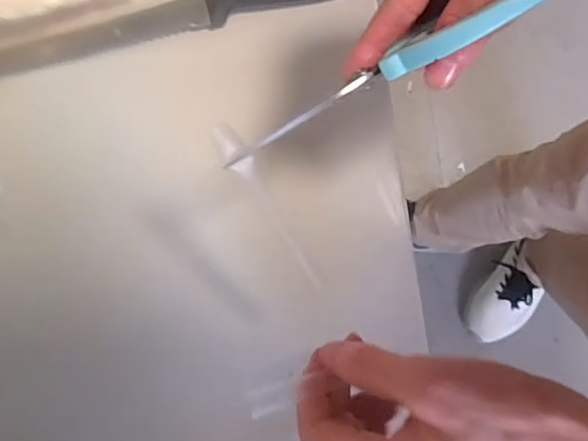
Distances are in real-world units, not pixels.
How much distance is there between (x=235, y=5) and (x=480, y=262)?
2.823ft

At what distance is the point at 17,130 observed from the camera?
0.379 m

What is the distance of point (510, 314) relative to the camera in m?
1.139

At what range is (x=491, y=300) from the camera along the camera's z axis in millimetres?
1145

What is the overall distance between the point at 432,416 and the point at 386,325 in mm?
129

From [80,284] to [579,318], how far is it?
2.317 feet

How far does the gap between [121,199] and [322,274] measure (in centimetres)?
14.6

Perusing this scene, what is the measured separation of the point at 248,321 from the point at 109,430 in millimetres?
110

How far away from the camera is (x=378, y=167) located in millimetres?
407

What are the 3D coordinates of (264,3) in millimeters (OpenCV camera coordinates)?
(-22, -158, 408)

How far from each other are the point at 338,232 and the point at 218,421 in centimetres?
14.6

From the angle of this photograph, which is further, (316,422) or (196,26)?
(196,26)

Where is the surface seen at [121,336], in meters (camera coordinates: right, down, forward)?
(-0.115, 0.076, 0.390)

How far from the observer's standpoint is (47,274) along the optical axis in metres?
0.384

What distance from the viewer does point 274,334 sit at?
1.294 ft

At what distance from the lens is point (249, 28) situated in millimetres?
408

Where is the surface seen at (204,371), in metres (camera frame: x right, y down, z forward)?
(-0.059, 0.098, 0.394)

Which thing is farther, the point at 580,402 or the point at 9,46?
the point at 9,46

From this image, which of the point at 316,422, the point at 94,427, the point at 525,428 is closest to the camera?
the point at 525,428

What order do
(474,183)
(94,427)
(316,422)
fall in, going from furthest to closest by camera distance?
(474,183), (94,427), (316,422)

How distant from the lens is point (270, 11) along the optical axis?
40.9cm

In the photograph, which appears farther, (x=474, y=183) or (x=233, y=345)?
(x=474, y=183)

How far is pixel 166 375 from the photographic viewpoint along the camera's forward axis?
1.285ft
